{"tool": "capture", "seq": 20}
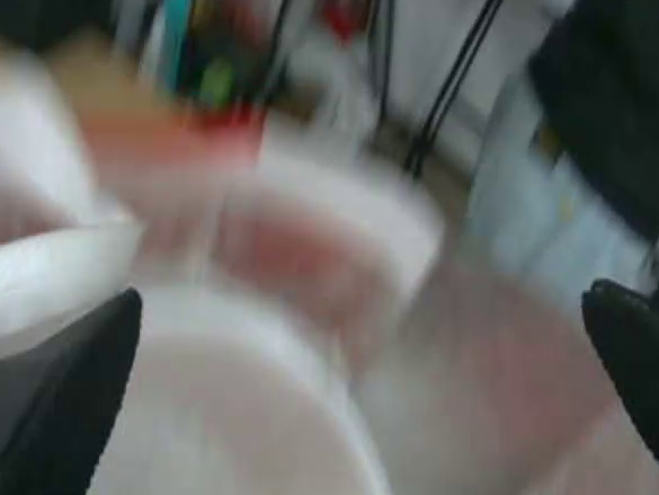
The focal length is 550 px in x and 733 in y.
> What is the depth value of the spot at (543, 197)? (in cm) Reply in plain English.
That's 84.3 cm.
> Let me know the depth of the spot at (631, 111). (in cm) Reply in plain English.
77.2 cm.
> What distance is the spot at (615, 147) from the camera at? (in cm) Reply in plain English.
Approximately 78.6 cm.
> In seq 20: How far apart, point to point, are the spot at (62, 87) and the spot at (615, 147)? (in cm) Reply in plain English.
72.7 cm or so.
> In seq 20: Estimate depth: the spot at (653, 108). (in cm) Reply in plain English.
Estimated at 75.4 cm.
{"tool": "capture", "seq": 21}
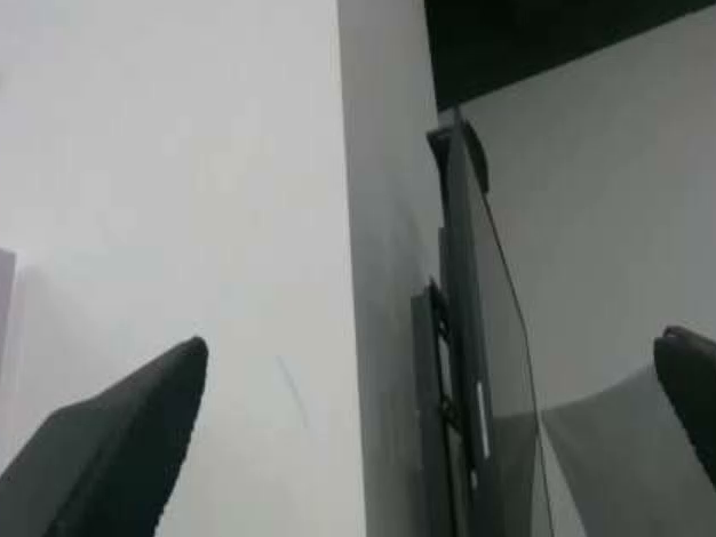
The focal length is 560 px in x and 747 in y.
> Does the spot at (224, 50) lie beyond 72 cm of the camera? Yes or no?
yes
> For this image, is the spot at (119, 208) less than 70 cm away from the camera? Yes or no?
no
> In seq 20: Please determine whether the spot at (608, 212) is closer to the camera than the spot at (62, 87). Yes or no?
no
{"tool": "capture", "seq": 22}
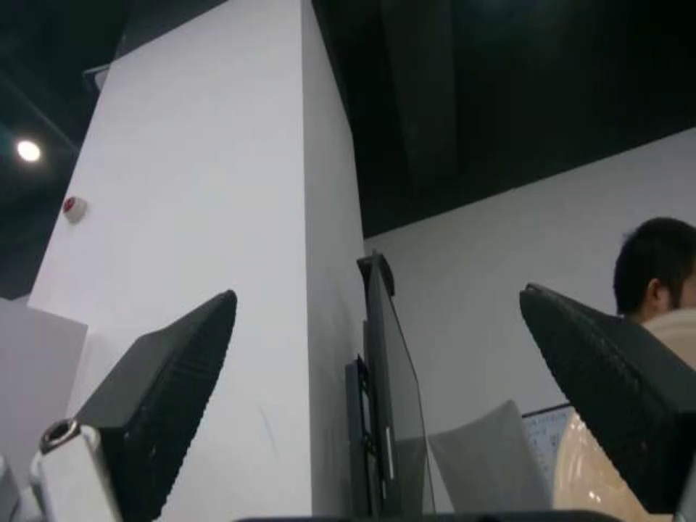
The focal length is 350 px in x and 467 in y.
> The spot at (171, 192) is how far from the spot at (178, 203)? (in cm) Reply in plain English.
Estimated: 7.3 cm.
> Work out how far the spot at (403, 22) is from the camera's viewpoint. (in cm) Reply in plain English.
Somewhere near 173.4 cm.
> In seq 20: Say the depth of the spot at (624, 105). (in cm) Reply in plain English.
I'd estimate 77.6 cm.
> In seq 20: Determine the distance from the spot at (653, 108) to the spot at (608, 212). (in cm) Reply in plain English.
My estimate is 12.4 cm.
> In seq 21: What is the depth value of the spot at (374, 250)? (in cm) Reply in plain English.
That's 103.9 cm.
